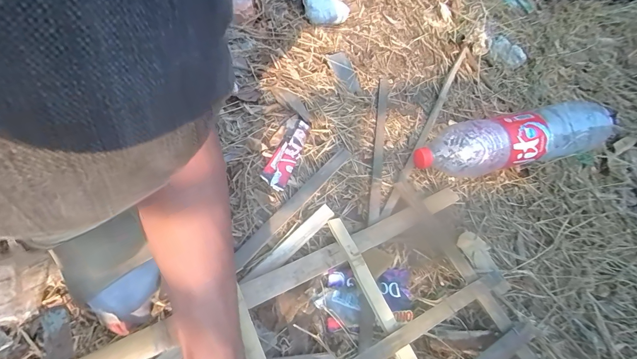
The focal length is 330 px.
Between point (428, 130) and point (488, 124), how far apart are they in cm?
10.0

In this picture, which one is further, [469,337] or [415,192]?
[415,192]

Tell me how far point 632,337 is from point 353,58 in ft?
1.844

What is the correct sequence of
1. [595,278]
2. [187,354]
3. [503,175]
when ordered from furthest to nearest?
[503,175] → [595,278] → [187,354]

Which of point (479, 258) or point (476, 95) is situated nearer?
point (479, 258)

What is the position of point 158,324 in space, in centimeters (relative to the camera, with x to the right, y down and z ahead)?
(-15.1, 13.7, 30.8)

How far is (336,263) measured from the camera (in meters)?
0.387

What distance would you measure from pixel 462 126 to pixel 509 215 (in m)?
0.154

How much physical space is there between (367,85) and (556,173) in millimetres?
340

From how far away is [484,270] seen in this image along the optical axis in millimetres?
439

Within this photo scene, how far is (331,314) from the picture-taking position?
379 millimetres

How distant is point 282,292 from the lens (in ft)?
1.179

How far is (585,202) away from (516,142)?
0.166 metres

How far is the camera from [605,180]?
1.798 ft

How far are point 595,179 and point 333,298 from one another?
471 mm

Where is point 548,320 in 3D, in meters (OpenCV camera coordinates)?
(0.292, 0.178, 0.414)

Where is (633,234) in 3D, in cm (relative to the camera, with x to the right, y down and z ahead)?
(45.4, 7.9, 47.0)

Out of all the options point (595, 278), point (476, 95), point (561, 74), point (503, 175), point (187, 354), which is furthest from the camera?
point (561, 74)

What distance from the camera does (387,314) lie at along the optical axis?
36.1 cm

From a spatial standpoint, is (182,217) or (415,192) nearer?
(182,217)

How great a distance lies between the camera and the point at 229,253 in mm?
276

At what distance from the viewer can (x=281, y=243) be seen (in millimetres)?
403

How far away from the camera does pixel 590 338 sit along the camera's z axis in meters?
0.393
